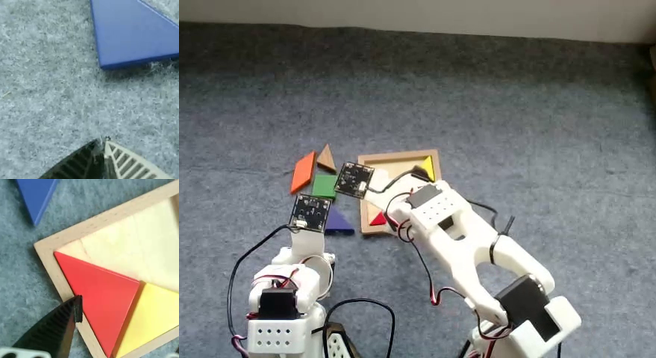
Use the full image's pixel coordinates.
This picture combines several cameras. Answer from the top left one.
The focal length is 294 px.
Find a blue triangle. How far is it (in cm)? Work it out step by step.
Pixel: (133, 27)
Edge pixels: (103, 69), (148, 5)
Size in the image = √((148 - 103)² + (69 - 5)²) = 78 px
Actual size ≈ 3.3 cm
Distance from the camera = focal length × actual size / size in the image = 294 × 3.3 / 78 = 12.4 cm
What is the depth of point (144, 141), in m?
0.13
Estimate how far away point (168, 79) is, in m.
0.13
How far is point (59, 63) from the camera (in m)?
0.14
